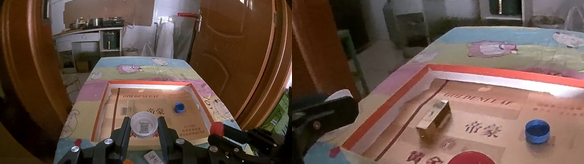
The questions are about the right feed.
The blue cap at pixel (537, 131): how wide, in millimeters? 31 millimeters
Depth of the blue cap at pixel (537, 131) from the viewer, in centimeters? Close to 28.1 centimeters.
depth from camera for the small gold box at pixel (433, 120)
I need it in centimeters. Maybe 31.6 centimeters.
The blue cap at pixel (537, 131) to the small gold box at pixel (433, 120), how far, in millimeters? 134 millimeters
